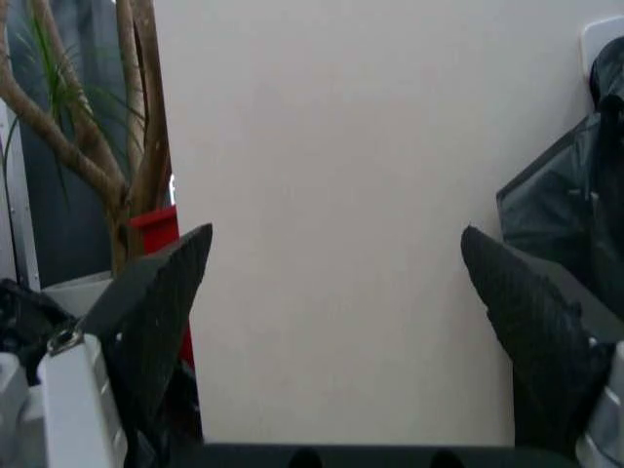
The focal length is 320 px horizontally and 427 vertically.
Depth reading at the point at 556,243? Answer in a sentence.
The depth of the point at 556,243 is 35.1cm.
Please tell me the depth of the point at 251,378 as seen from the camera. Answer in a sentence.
In camera coordinates, the point at 251,378 has a depth of 48.3cm.
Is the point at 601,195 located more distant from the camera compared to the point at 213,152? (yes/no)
No
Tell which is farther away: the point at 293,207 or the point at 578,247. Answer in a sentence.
Of the point at 293,207 and the point at 578,247, the camera is farther from the point at 293,207.
